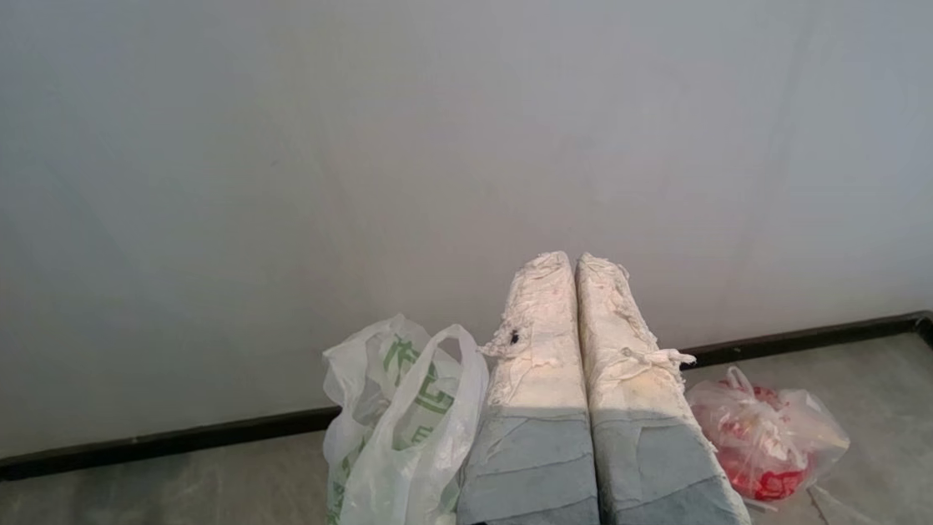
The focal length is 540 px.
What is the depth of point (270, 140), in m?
0.552
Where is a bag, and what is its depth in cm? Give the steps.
Location: (780, 441)
Edge pixels: (743, 373), (802, 487)
Span in pixels = sqrt((802 - 743)^2 + (487 - 373)^2) = 128 px
True span: about 16.8 cm
Distance from the camera = focal length * true span / span in pixels = 540 * 16.8 / 128 = 70.9 cm
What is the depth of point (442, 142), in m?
0.586
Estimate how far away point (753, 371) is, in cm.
93.1
